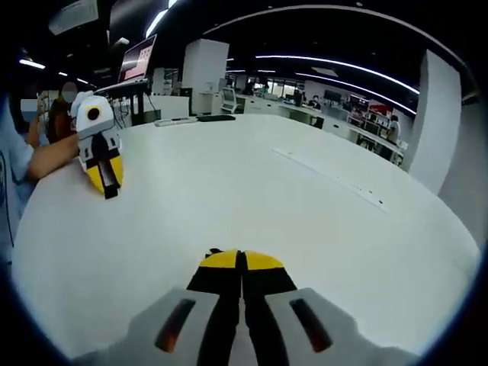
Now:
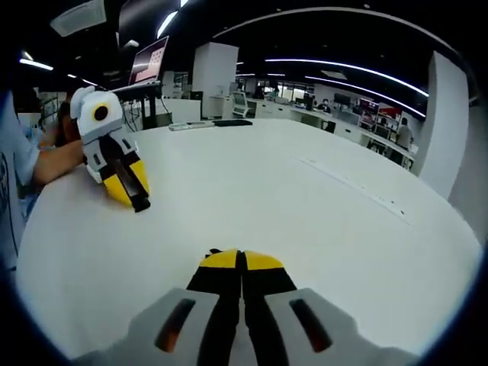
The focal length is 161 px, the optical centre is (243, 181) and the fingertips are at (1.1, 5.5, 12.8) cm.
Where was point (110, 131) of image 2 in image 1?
[101, 130]
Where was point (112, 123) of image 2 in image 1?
[103, 123]
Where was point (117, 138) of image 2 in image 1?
[106, 136]
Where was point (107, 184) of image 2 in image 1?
[91, 175]
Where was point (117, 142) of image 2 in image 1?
[106, 140]
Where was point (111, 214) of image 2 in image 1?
[103, 206]
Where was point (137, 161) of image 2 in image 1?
[117, 156]
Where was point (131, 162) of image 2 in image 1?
[112, 157]
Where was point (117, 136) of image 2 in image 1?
[107, 135]
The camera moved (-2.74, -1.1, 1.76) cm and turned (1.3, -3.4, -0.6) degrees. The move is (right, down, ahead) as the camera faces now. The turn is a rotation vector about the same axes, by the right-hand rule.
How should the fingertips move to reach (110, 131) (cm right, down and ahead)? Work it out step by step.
Same point in image 1: (101, 130)
Lens distortion: too large to triangulate
Depth by eye ≈ 17.3 cm
Right of the camera ≈ -20.5 cm
Down from the camera ≈ -7.8 cm
From the fingertips = (right, down, depth) - fingertips = (-20.5, -7.8, 17.3) - (1.1, 5.5, 12.8) = (-21.6, -13.3, 4.5) cm
Between the fingers? no
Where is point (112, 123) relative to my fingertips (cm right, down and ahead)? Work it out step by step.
Same point in image 1: (103, 123)
Lens distortion: too large to triangulate
Depth by eye ≈ 17.1 cm
Right of the camera ≈ -20.1 cm
Down from the camera ≈ -9.0 cm
From the fingertips = (right, down, depth) - fingertips = (-20.1, -9.0, 17.1) - (1.1, 5.5, 12.8) = (-21.2, -14.5, 4.3) cm
Between the fingers? no
